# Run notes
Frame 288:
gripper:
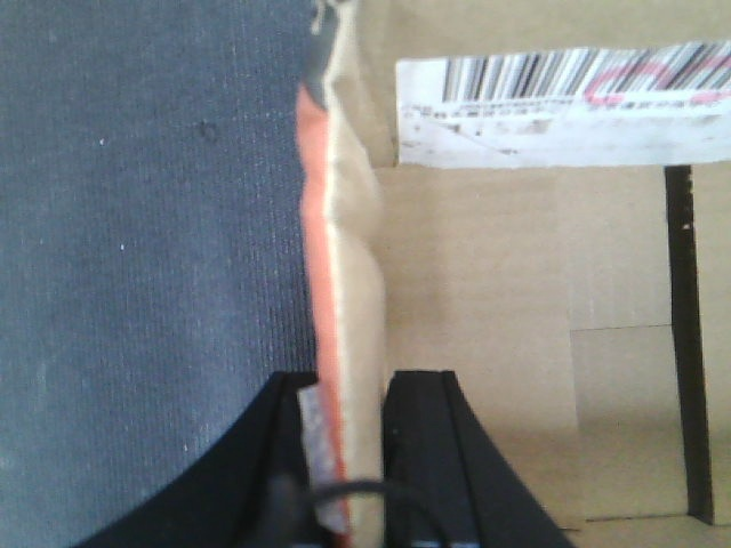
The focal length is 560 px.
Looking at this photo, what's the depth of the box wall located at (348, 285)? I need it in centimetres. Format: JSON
{"value_cm": 8.1}
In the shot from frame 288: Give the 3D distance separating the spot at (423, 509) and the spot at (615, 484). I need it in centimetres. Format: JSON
{"value_cm": 19.6}
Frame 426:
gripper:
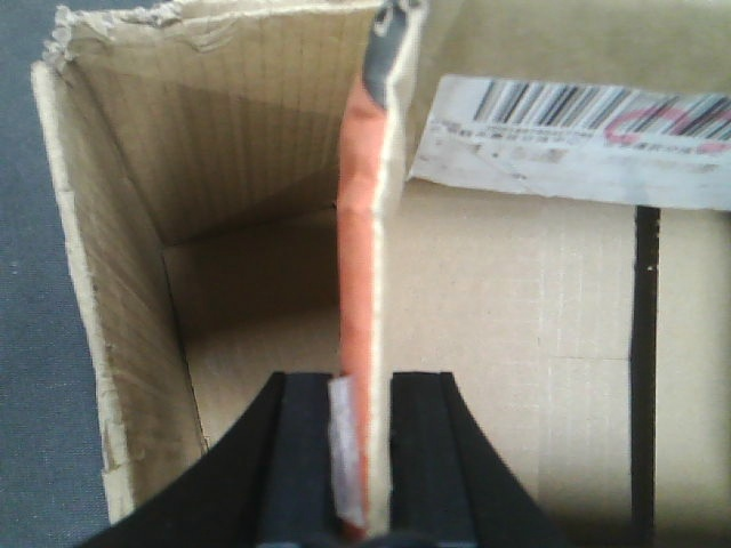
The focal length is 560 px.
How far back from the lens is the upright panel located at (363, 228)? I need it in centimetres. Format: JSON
{"value_cm": 8.9}
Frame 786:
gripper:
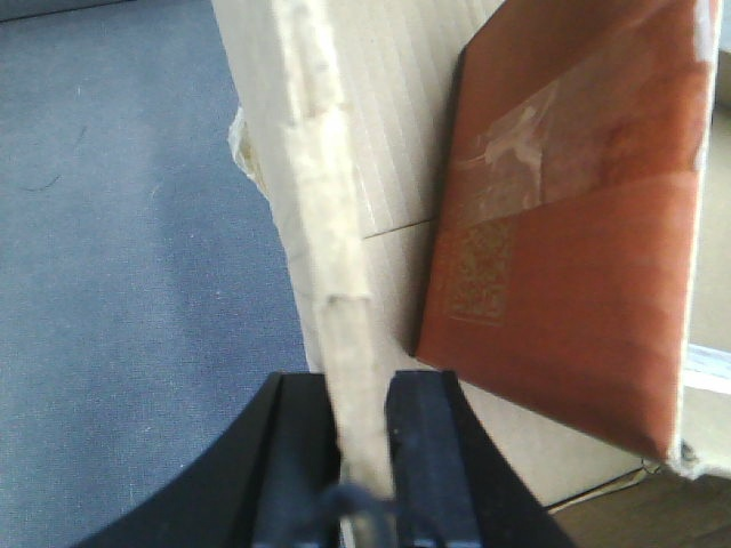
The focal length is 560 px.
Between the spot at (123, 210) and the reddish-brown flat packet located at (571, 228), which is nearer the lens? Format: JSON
{"value": "reddish-brown flat packet located at (571, 228)"}
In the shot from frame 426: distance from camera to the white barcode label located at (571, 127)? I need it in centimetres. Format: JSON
{"value_cm": 15.4}
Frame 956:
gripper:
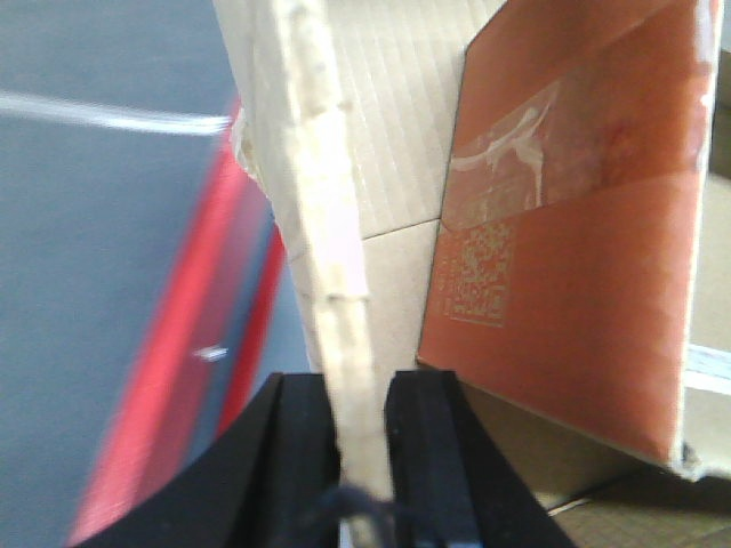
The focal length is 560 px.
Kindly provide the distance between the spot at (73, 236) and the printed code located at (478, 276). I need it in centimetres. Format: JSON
{"value_cm": 46.9}
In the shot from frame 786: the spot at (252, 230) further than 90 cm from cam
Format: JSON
{"value": false}
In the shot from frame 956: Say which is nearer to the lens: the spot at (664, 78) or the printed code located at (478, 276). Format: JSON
{"value": "spot at (664, 78)"}
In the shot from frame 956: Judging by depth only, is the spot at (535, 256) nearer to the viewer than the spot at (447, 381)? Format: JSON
{"value": false}
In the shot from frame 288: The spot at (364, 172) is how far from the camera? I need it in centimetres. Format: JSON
{"value_cm": 9.0}
